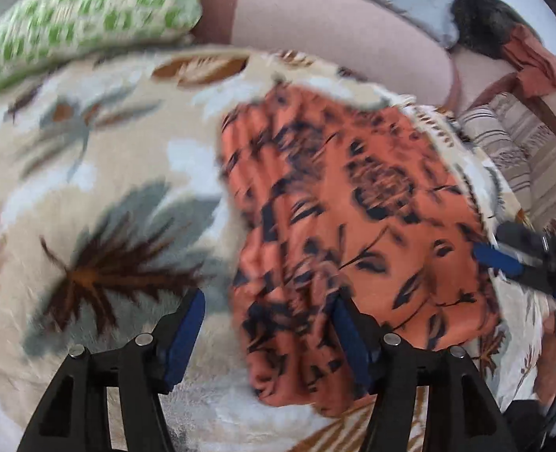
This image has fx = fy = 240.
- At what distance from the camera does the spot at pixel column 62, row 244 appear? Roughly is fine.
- 12 cm
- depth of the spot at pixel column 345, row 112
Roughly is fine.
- 23 cm
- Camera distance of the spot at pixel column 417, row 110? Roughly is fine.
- 44 cm
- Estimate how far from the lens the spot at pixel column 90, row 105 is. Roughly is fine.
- 20 cm
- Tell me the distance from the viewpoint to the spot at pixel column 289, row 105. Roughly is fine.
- 18 cm
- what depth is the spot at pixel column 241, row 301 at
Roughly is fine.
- 14 cm
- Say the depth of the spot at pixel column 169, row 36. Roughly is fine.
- 28 cm
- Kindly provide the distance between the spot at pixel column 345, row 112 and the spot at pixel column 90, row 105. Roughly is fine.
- 29 cm
